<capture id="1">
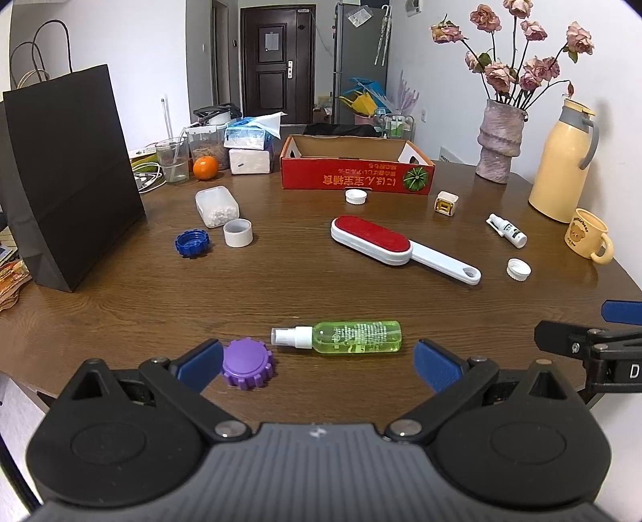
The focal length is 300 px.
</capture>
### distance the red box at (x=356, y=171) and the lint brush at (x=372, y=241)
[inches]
~9.4 inches

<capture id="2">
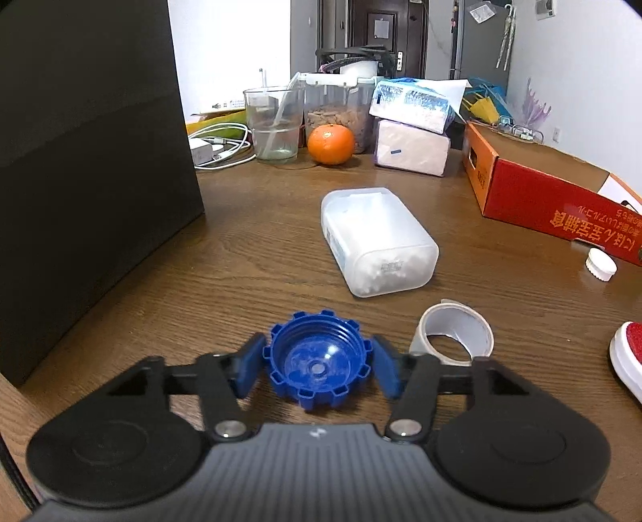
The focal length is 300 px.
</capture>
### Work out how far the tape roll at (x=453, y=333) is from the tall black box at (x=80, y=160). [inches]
~10.7 inches

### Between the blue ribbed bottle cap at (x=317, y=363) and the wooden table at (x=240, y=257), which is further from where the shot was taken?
The wooden table

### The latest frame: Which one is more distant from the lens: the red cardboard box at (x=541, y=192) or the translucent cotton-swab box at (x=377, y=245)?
The red cardboard box

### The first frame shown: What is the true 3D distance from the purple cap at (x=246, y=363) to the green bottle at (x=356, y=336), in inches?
~4.3 inches

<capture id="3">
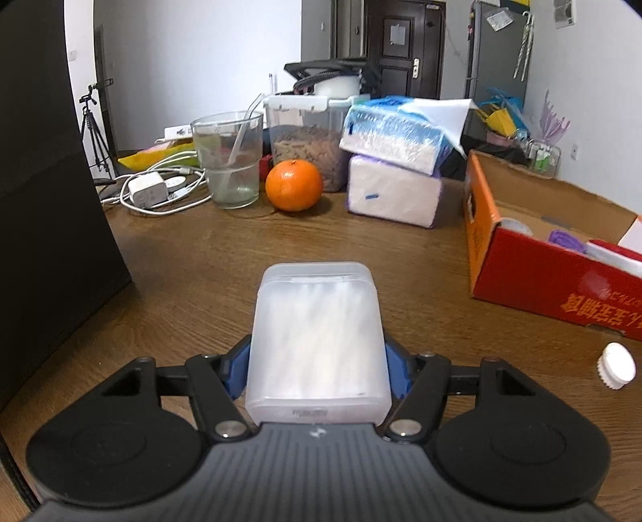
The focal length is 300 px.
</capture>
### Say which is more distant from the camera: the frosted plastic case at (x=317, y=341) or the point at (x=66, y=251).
The point at (x=66, y=251)

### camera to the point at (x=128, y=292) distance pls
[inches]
~9.1 inches

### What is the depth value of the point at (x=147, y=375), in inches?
~3.1 inches

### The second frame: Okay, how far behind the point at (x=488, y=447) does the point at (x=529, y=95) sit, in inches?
~61.0 inches

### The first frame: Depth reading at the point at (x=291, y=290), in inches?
~14.9 inches

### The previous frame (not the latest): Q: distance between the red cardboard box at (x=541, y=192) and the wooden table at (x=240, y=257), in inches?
~12.2 inches

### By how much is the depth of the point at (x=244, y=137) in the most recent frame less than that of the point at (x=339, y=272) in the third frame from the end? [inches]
4.0 inches

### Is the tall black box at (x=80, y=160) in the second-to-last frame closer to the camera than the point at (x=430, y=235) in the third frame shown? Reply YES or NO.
YES

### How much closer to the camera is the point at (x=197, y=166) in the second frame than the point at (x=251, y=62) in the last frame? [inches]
69.1 inches

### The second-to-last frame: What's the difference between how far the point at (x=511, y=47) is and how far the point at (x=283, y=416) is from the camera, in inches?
~65.0 inches

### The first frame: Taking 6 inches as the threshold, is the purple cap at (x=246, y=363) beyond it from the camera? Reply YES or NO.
YES

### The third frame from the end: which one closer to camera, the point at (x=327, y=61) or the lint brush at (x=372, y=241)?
The lint brush at (x=372, y=241)

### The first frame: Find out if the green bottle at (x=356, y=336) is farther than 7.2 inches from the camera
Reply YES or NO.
YES

